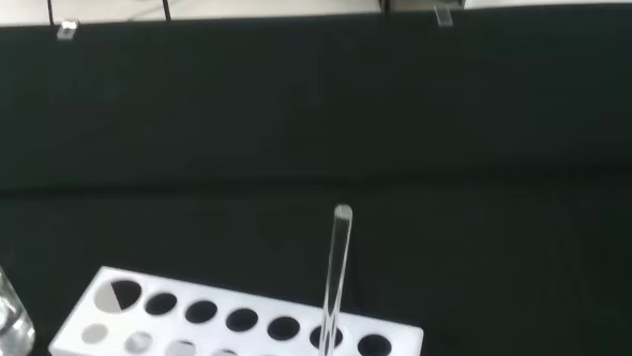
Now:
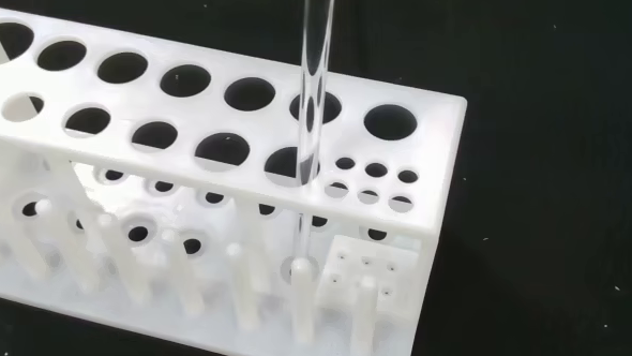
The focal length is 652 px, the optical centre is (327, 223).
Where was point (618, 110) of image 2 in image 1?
[540, 312]
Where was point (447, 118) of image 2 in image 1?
[410, 344]
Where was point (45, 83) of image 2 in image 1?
[151, 325]
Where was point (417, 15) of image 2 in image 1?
[394, 238]
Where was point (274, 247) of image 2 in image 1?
out of view
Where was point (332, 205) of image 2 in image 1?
out of view
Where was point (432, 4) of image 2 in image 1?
[405, 230]
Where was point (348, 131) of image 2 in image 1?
[348, 354]
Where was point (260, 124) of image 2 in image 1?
[291, 350]
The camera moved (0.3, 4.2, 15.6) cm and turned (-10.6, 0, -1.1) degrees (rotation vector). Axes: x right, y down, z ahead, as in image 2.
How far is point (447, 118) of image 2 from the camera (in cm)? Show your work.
Same point in image 1: (410, 344)
Lens distortion: small
With the camera's turn undone = (410, 344) rotated by (10.6, 0, 1.1) degrees = (407, 224)
Shift in y = 224 - 118 = 106 px
Pixels from centre = 224 - 223 = 1 px
Depth = (focal length · move down - pixels from centre · move ahead) / shift = (652 · 4.2 - 1 · 15.6) / 106 = (2738.4 - 15.6) / 106 = 2722.8 / 106 = 25.7 cm
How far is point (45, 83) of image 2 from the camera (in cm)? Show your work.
Same point in image 1: (151, 325)
Lens distortion: small
With the camera's turn undone = (151, 325) rotated by (10.6, 0, 1.1) degrees = (152, 200)
Shift in y = 200 - 83 = 117 px
Pixels from centre = 200 - 223 = -23 px
Depth = (focal length · move down - pixels from centre · move ahead) / shift = (652 · 4.2 - (-23) · 15.6) / 117 = (2738.4 - (-358.8)) / 117 = 3097.2 / 117 = 26.5 cm
